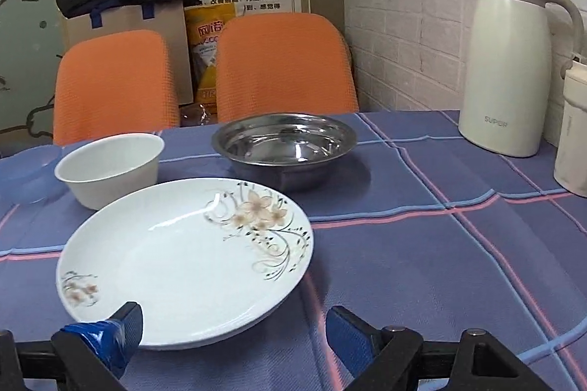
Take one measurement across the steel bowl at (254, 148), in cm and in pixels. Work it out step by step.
Actual size ≈ 11.7 cm
Edge pixels: (221, 155), (351, 149)
Apparent size = √((351 - 221)² + (155 - 149)²) = 130 px
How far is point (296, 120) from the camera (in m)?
0.394
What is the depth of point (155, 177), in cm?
35.2
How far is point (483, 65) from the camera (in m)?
0.363
